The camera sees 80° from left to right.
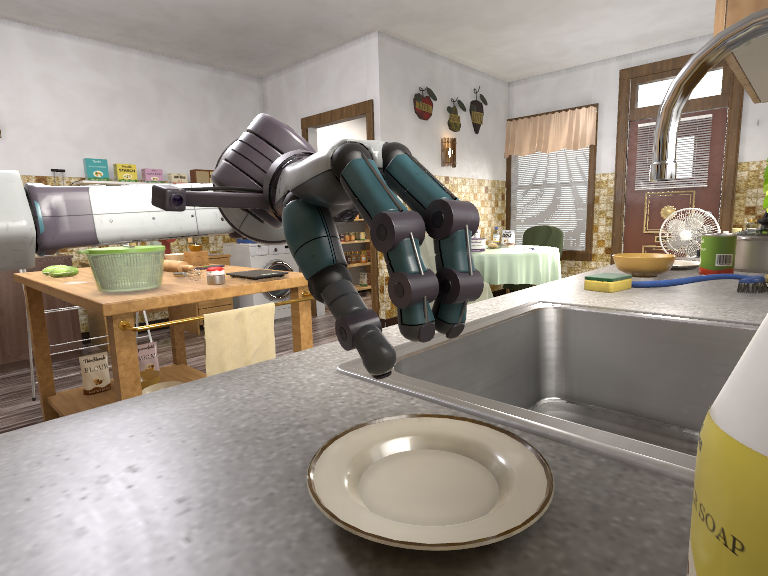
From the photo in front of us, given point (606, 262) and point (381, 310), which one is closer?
point (381, 310)

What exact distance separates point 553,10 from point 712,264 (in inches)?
136.36

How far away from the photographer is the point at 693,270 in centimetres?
132.8

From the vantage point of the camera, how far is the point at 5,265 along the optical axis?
25.25 inches

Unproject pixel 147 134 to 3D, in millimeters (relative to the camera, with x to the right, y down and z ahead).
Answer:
(-2320, -1506, 4520)

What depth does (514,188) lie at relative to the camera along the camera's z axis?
232.93 inches

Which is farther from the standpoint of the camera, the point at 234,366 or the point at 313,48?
the point at 313,48

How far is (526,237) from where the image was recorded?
547.2cm

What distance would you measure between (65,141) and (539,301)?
181.15 inches

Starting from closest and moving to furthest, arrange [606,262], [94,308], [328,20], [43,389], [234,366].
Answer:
[94,308]
[234,366]
[43,389]
[328,20]
[606,262]

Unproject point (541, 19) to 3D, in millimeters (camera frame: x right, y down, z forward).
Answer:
(1350, -2301, 3948)

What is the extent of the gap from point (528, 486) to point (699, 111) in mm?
5549

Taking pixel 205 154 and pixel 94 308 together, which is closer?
pixel 94 308

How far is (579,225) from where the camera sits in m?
5.434

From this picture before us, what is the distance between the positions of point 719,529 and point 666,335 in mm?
712

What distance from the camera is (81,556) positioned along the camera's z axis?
0.797 ft

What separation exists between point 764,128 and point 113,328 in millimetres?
5350

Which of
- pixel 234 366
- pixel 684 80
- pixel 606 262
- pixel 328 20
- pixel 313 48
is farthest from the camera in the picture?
pixel 606 262

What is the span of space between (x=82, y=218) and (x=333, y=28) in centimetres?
399.3

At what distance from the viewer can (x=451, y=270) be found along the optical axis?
0.798ft

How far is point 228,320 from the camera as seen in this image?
1541mm

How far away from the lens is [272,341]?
5.497ft

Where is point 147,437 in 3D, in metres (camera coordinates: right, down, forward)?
(-0.193, 0.122, 0.377)
